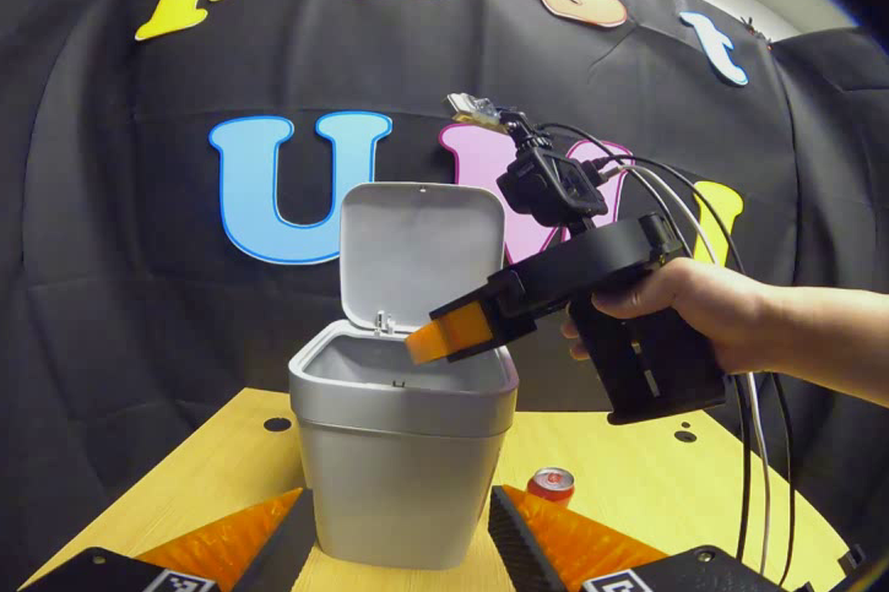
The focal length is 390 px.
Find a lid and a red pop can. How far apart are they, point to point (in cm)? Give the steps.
Lid: at (419, 228), depth ≈ 45.5 cm
Red pop can: at (551, 485), depth ≈ 42.5 cm
Difference in the image plane ≈ 39.4 cm
Depth difference = 45.5 - 42.5 = 3.0 cm
Straight-line distance = √(difference in the image plane² + depth difference²) = √(39.4² + 3.0²) = 39.5 cm
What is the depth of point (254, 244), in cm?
68.0
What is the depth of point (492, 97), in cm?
57.2
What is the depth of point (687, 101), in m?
0.516
